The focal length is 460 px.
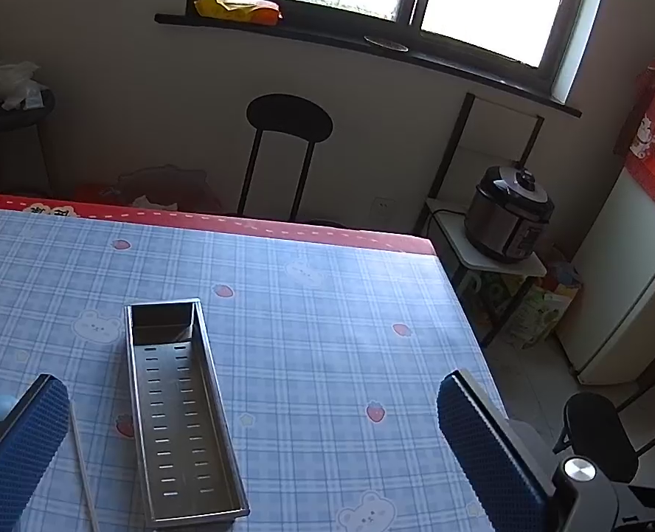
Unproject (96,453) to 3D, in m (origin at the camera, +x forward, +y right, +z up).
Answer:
(0.409, -0.238, -0.205)

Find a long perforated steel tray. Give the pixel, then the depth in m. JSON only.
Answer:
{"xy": [182, 403], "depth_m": 0.492}

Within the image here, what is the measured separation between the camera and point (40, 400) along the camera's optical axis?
0.292ft

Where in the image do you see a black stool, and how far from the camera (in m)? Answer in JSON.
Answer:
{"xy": [288, 119], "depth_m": 1.240}

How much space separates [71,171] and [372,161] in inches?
41.74

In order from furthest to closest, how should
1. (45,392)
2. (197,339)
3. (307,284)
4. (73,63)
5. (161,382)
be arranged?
1. (73,63)
2. (307,284)
3. (197,339)
4. (161,382)
5. (45,392)

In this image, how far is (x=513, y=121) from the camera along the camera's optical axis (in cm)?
157.2

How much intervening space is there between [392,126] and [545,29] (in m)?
0.814

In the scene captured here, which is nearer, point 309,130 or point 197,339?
point 197,339

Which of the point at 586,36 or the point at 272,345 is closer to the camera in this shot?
the point at 272,345

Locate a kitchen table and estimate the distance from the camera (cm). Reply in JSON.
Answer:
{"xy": [399, 271], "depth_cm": 79.4}

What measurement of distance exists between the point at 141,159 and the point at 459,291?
120.8 centimetres

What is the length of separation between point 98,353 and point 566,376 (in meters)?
1.933

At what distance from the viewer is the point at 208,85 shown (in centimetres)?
128.9

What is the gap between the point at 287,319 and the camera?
2.099 ft

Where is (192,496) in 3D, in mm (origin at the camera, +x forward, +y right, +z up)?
(410, -130, -240)

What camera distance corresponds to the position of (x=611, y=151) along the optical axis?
5.695 ft

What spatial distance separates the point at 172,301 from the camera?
21.74 inches

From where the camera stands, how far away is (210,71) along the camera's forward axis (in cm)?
126.3

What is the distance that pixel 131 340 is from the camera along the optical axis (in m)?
0.486
